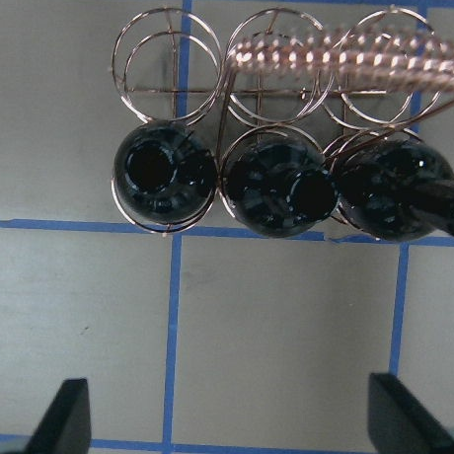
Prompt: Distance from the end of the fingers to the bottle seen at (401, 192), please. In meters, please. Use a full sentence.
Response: The straight-line distance between the gripper tips and the bottle seen at (401, 192) is 0.199 m.

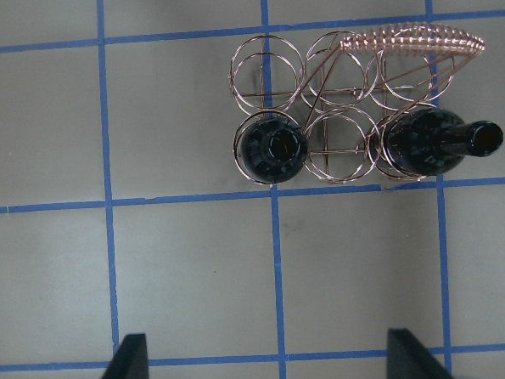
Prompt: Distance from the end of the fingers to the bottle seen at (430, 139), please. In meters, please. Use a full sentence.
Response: The straight-line distance between the gripper tips and the bottle seen at (430, 139) is 0.318 m.

